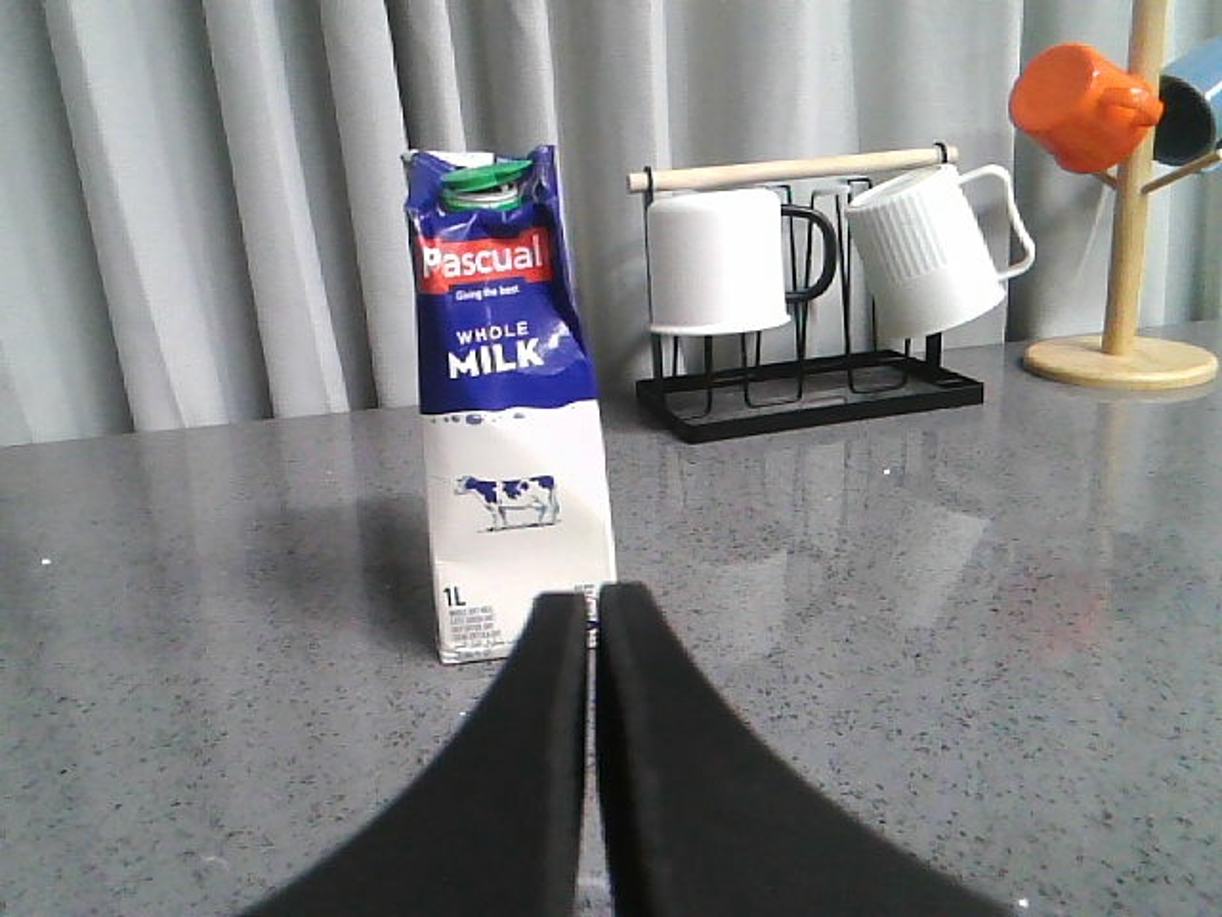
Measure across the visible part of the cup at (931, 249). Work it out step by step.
True size ≈ 10.7 cm
Opposite edges: (864, 267), (1025, 225)
Apparent size = sqrt((1025 - 864)^2 + (267 - 225)^2) = 166 px
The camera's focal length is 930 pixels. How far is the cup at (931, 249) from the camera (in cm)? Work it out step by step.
Depth = focal length * true size / apparent size = 930 * 10.7 / 166 = 59.9 cm
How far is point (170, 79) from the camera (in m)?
0.710
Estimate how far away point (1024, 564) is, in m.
0.436
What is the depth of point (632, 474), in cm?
58.0
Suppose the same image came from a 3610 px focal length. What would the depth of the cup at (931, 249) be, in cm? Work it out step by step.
Depth = focal length * true size / apparent size = 3610 * 10.7 / 166 = 232.7 cm
